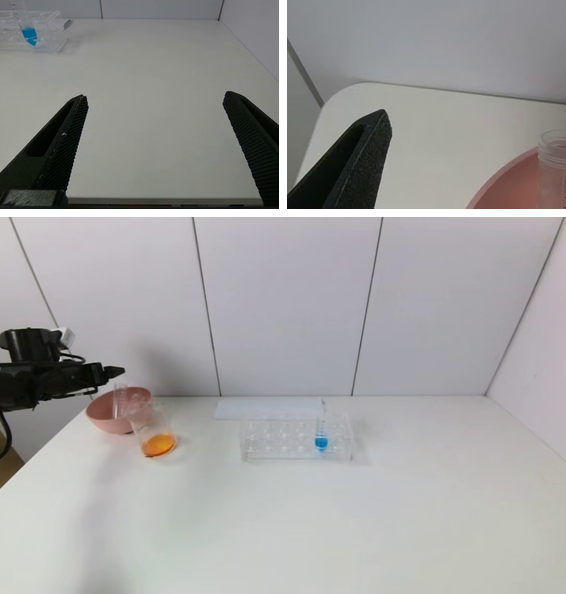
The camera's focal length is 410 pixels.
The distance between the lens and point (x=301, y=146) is 41 cm.
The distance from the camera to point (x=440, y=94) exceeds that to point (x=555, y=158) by 11 cm.
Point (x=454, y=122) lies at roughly 28 cm from the camera.
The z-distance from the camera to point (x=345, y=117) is 29 cm.
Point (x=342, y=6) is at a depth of 24 cm.
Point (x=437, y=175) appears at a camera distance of 26 cm.
